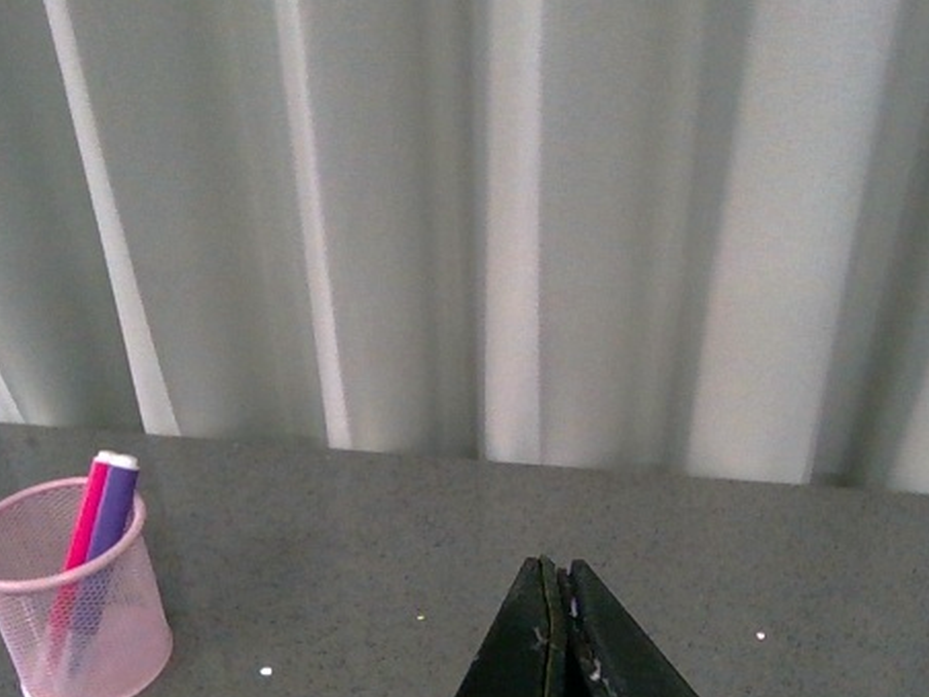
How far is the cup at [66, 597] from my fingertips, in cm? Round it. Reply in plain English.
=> 36 centimetres, roughly.
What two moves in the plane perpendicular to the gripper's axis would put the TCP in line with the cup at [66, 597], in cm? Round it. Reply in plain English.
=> The gripper should go 20 centimetres to the left and 21 centimetres down.
